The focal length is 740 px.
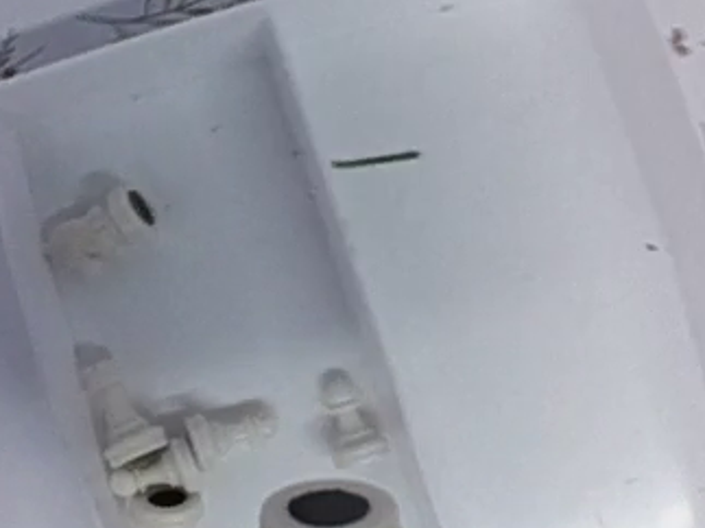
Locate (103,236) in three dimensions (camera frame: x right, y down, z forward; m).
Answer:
(-0.067, -0.007, 0.194)

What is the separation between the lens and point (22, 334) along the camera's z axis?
19.7cm

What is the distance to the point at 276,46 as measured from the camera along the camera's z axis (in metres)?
0.204

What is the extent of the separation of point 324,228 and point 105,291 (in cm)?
6.3

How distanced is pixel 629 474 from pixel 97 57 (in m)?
0.195

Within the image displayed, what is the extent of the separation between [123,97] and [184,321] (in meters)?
0.066

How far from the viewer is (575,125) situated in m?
0.220

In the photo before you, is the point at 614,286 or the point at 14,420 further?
the point at 614,286

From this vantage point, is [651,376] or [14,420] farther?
[651,376]

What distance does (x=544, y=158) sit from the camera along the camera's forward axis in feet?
0.717

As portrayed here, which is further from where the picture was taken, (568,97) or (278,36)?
(568,97)

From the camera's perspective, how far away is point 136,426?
18.9 cm

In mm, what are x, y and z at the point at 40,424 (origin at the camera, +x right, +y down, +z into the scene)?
(-88, 47, 196)

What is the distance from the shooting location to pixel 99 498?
0.596 feet

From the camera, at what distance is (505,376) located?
213mm

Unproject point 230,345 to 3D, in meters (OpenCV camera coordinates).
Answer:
(-0.034, 0.023, 0.203)

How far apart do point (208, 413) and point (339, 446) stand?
0.038 m

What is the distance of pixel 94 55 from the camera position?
17.0cm

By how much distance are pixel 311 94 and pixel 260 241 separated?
45 millimetres

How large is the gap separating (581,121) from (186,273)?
0.127 metres

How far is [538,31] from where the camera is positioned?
0.220 metres
